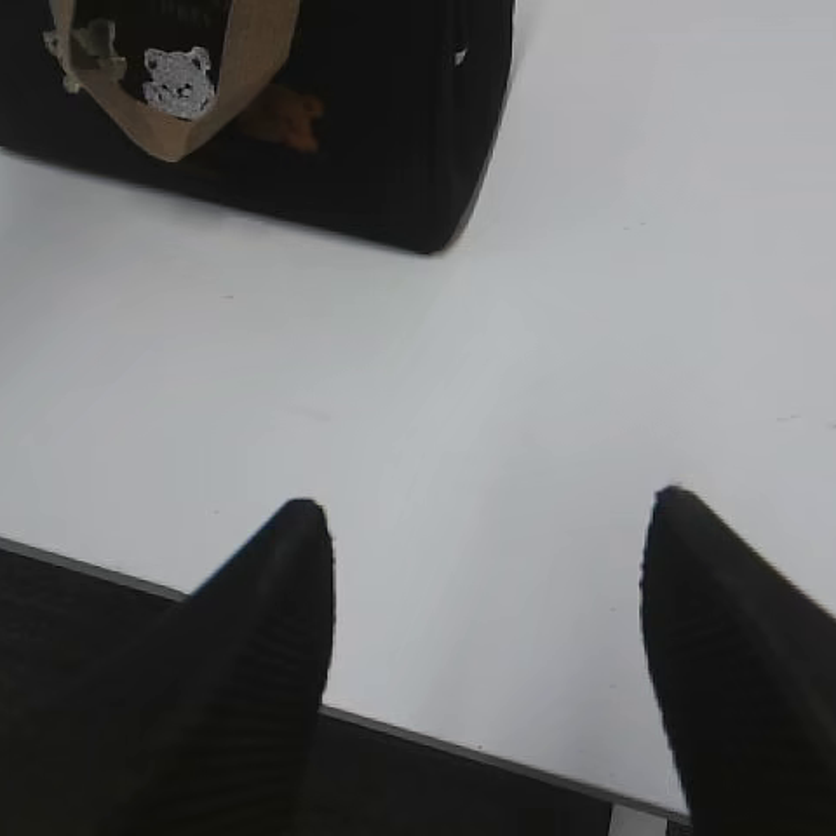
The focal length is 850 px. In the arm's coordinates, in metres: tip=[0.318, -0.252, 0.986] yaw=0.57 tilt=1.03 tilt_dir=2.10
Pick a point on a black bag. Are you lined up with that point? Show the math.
Black bag: pixel (361, 122)
Where the gripper would land if lowered vertically: (435, 807)
Offset right in the image: about -0.043 m
Offset up in the image: about 0.258 m
Image right, in the arm's axes = (cos(yaw), sin(yaw)) = (cos(0.57), sin(0.57)) = (0.842, 0.540)
Image up, in the arm's axes = (-sin(yaw), cos(yaw)) = (-0.540, 0.842)
Move = offset right * image right + offset up * image up = -0.043 * (0.842, 0.540) + 0.258 * (-0.540, 0.842) = (-0.176, 0.194) m
Target = tip + move = (0.318, -0.252) + (-0.176, 0.194) = (0.142, -0.058) m
Distance to move = sqrt((-0.176)^2 + 0.194^2) = 0.262 m
Lined up (within 0.02 m)? 0.262 >= 0.02, so no
